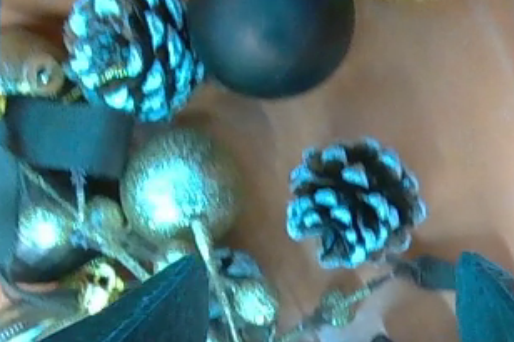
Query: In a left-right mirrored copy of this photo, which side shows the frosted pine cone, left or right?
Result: Left.
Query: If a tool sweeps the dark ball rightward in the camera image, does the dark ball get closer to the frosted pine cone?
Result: Yes.
